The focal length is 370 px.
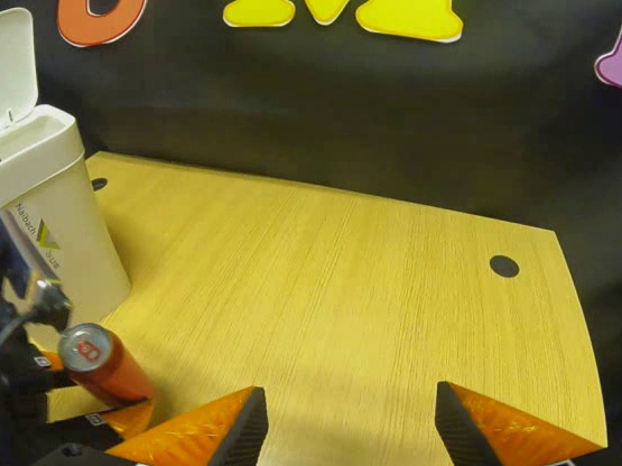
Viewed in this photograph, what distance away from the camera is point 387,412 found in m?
0.36

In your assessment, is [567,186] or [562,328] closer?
[562,328]

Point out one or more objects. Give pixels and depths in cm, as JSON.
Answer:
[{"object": "can", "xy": [104, 364], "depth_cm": 22.7}, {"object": "table", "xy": [351, 291], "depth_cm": 51.7}]

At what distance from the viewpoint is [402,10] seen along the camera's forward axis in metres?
0.41

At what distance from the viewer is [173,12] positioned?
1.602ft

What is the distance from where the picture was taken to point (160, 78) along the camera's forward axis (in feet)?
1.95

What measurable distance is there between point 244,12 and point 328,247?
468 mm

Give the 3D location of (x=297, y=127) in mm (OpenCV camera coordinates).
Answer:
(-27, -212, 609)

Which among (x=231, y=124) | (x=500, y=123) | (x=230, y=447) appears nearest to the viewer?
(x=230, y=447)

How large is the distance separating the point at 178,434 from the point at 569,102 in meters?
0.63

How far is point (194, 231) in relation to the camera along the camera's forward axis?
61.7cm

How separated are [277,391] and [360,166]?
0.45m

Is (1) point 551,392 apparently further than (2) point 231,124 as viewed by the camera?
No

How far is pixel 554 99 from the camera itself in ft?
1.39

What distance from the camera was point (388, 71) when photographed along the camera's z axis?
1.593ft

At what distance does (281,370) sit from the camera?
41.1 centimetres

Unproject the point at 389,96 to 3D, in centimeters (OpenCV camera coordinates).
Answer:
(11.9, -24.5, 51.9)

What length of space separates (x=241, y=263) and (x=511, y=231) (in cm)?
52.5
